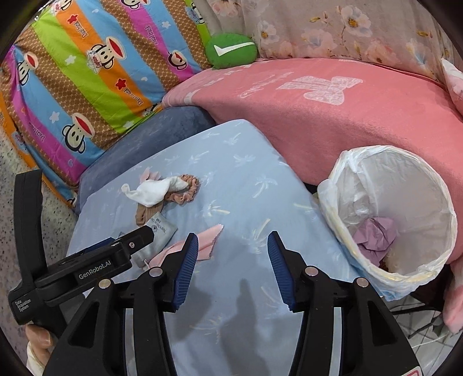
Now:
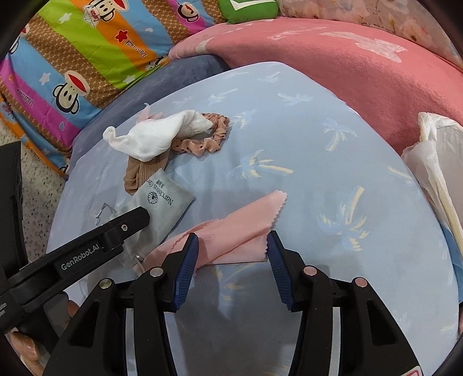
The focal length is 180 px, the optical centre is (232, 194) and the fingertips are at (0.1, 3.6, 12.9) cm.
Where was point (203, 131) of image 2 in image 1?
[182, 188]
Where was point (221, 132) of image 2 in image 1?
[193, 189]
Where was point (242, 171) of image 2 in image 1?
[203, 213]
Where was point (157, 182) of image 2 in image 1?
[156, 219]
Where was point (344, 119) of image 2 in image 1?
[273, 172]
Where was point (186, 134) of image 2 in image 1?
[173, 190]
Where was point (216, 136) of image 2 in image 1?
[190, 191]
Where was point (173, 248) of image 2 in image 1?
[172, 250]
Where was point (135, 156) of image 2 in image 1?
[142, 204]
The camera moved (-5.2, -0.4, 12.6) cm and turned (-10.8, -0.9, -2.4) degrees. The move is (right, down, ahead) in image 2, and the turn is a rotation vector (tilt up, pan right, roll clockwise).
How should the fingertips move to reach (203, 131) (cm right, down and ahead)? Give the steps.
Same point in image 1: (182, 188)
Lens distortion: too large to triangulate
Depth ~ 18.9 cm
Right of the camera ~ -3.3 cm
Down from the camera ~ -7.0 cm
From the fingertips = (right, down, depth) - fingertips = (-3.3, -7.0, 18.9) - (0.1, 3.6, 12.9) = (-3.4, -10.6, 6.0) cm
Would closing now pinch that exact spot? no
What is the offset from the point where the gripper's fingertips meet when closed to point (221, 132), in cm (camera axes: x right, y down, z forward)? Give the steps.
Same point in image 1: (193, 189)
Lens distortion: small
With the camera's turn undone = (193, 189) rotated by (10.8, 0.9, 2.4) degrees = (196, 153)
Parallax in x = 196 - 221 = -25 px
Pixels from centre = 196 - 232 = -36 px
Depth = (focal length * move right - pixels from centre * move ahead) / parallax = (180 * (-5.2) - (-36) * 12.6) / (-25) = (-936 - (-453.6)) / (-25) = -482.4 / (-25) = 19.3 cm
Right of the camera ~ -1.2 cm
Down from the camera ~ -6.9 cm
From the fingertips = (right, down, depth) - fingertips = (-1.2, -6.9, 19.3) - (0.1, 3.6, 12.9) = (-1.3, -10.5, 6.4) cm
Would closing now pinch that exact spot? no
